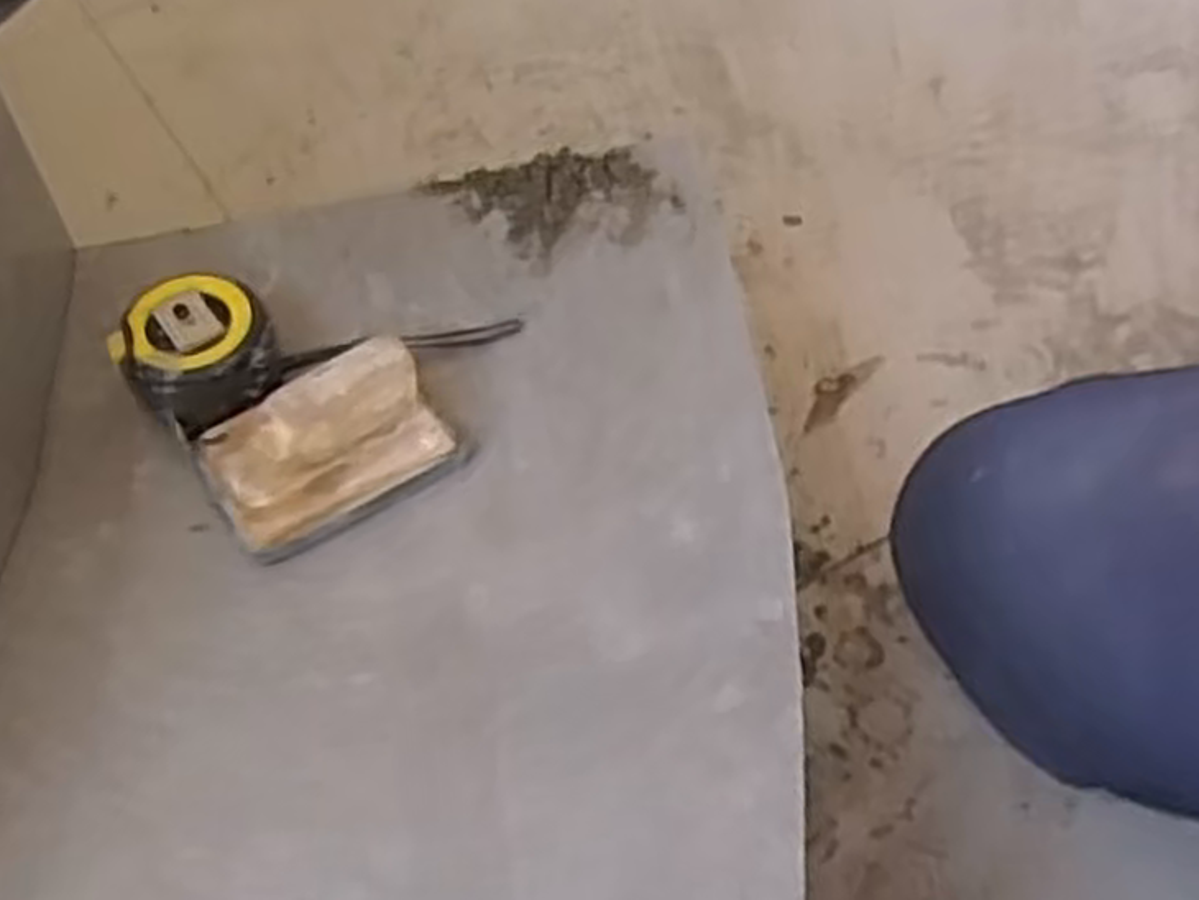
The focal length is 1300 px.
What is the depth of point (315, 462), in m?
0.528
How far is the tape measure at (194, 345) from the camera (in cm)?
59.2
